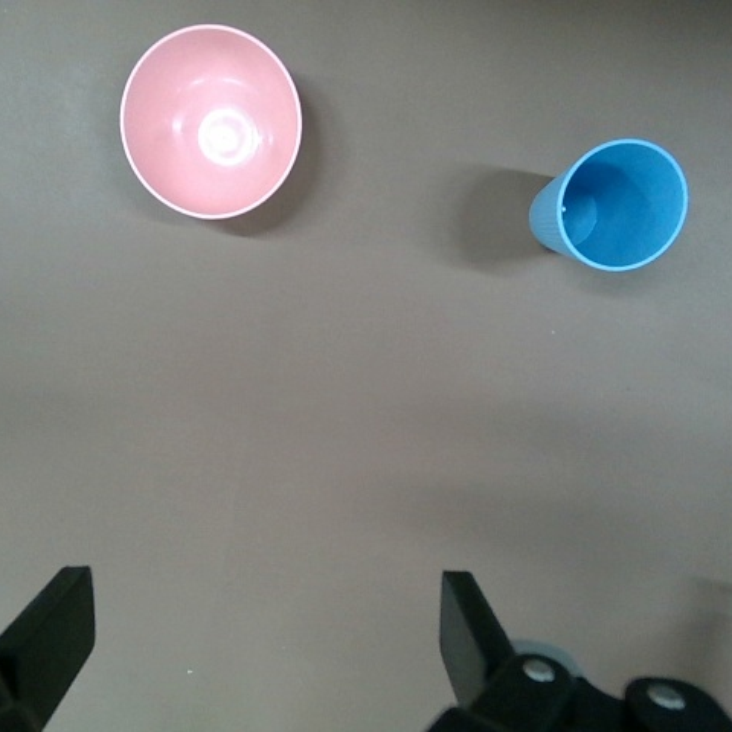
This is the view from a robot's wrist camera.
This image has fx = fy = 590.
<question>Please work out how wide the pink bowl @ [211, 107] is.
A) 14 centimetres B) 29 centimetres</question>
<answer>A) 14 centimetres</answer>
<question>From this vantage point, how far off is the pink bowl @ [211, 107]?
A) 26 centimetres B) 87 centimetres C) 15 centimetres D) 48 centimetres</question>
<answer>D) 48 centimetres</answer>
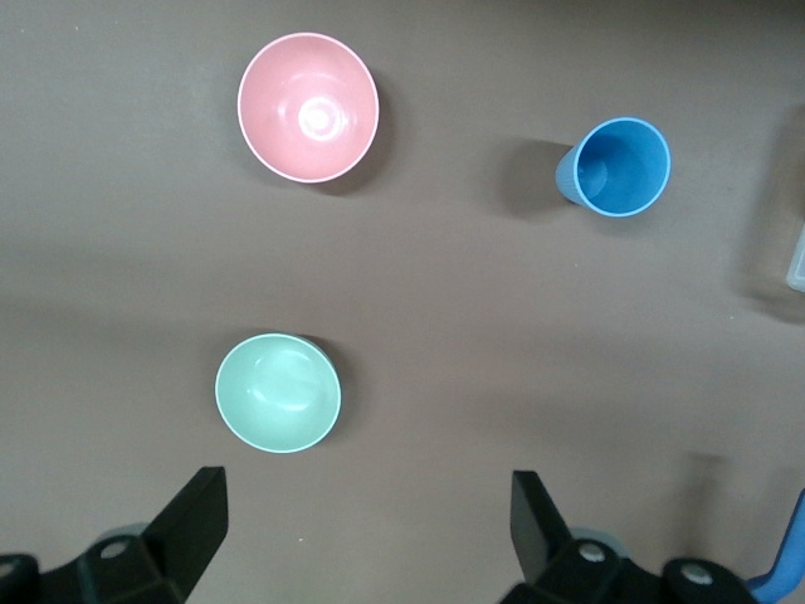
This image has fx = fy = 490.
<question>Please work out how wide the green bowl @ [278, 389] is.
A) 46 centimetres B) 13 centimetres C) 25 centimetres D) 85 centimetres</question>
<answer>B) 13 centimetres</answer>
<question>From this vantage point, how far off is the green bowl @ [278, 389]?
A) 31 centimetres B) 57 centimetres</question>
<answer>B) 57 centimetres</answer>
